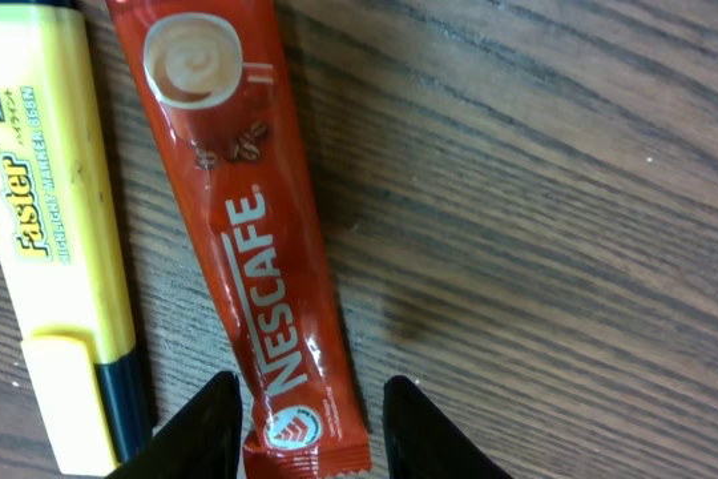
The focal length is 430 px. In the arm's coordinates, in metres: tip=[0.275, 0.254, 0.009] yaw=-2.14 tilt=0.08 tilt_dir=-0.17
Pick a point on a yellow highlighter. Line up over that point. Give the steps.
Yellow highlighter: at (11, 44)
Spot straight below the gripper: (316, 377)
Error right in the image ≈ -0.054 m
Error up in the image ≈ 0.072 m
Image right, in the arm's axes = (cos(yaw), sin(yaw)) = (cos(-2.14), sin(-2.14)) = (-0.539, -0.842)
Image up, in the arm's axes = (-sin(yaw), cos(yaw)) = (0.842, -0.539)
Move = error right · image right + error up · image up = -0.054 · (-0.539, -0.842) + 0.072 · (0.842, -0.539) = (0.090, 0.007) m
Target = tip + move = (0.275, 0.254) + (0.090, 0.007) = (0.365, 0.261) m
Length of the move = √(0.090² + 0.007²) = 0.090 m
Lined up already (within 0.02 m)? 0.090 ≥ 0.02, so no
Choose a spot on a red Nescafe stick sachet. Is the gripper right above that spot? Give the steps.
Red Nescafe stick sachet: at (201, 44)
Spot straight below the gripper: (316, 377)
Error right in the image ≈ -0.021 m
Error up in the image ≈ 0.071 m
Image right, in the arm's axes = (cos(yaw), sin(yaw)) = (cos(-2.14), sin(-2.14)) = (-0.539, -0.842)
Image up, in the arm's axes = (-sin(yaw), cos(yaw)) = (0.842, -0.539)
Move = error right · image right + error up · image up = -0.021 · (-0.539, -0.842) + 0.071 · (0.842, -0.539) = (0.071, -0.021) m
Target = tip + move = (0.275, 0.254) + (0.071, -0.021) = (0.346, 0.233) m
Length of the move = √(0.071² + (-0.021)²) = 0.074 m
Lined up (within 0.02 m)? 0.074 ≥ 0.02, so no
